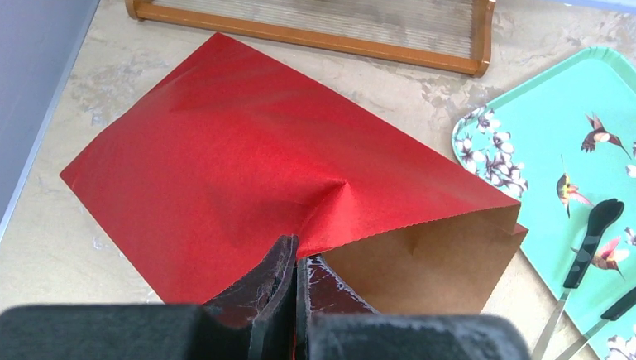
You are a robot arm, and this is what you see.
Query: What depth does the camera see the spot at pixel (87, 261) at (millimeters)?
Result: about 406 millimeters
Query: what's the gap in depth from the spot at pixel (97, 127) to the spot at pixel (269, 0)
I need it in millimeters.
Result: about 69 millimeters
Query: Say whether the spot at pixel (562, 67) is located less than 310 millimeters from the camera that shot this. Reply YES or NO.
Result: NO
Query: From where the camera sits, does the spot at pixel (31, 265) lie nearer than the spot at pixel (578, 130)? Reply YES or NO.
Result: YES
